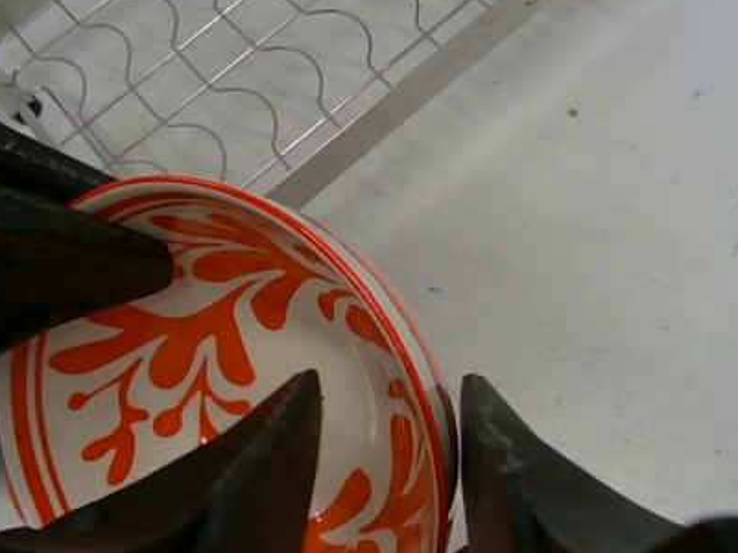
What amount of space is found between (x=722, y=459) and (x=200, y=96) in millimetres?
370

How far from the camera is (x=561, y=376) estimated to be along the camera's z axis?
0.380 meters

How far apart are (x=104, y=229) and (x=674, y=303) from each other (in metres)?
0.316

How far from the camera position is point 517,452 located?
0.325 ft

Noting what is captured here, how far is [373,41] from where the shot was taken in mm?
447

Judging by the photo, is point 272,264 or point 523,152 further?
point 523,152

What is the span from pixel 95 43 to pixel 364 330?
0.433 m

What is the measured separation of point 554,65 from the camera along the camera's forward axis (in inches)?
18.11

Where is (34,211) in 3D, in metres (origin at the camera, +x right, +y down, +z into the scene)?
(-0.062, -0.012, 0.139)

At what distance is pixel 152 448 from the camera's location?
0.191m

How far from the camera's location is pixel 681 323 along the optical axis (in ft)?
1.224

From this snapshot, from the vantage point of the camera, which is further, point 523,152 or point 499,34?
point 523,152

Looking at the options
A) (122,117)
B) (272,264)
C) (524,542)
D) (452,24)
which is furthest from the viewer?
(122,117)

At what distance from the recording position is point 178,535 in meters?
0.069

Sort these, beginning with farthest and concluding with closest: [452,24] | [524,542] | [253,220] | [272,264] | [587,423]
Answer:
[452,24] → [587,423] → [272,264] → [253,220] → [524,542]

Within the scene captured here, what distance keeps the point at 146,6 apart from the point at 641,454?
1.419 ft

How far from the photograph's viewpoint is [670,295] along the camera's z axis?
381mm

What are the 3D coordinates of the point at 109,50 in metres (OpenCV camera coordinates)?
(-0.176, -0.153, 0.511)

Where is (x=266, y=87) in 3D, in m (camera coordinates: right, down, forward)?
(-0.062, -0.116, 0.457)

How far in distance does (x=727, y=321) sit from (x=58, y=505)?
32.6 cm

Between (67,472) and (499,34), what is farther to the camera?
(499,34)

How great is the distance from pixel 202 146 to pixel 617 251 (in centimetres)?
25.6

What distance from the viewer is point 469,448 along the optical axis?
12.0 centimetres
